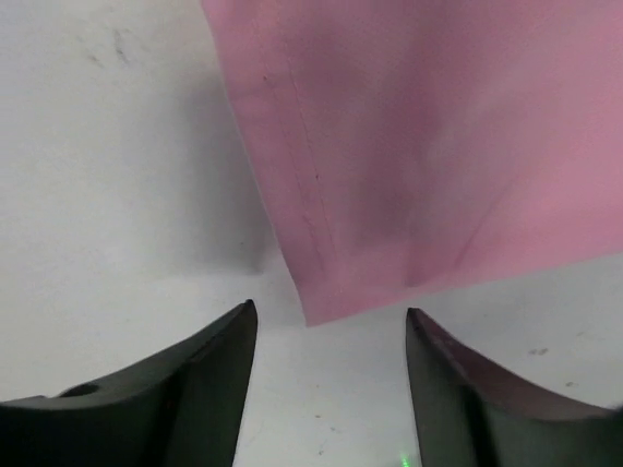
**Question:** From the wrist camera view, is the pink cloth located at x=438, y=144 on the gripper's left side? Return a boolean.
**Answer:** false

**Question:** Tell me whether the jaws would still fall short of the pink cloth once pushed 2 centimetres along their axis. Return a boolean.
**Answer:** true

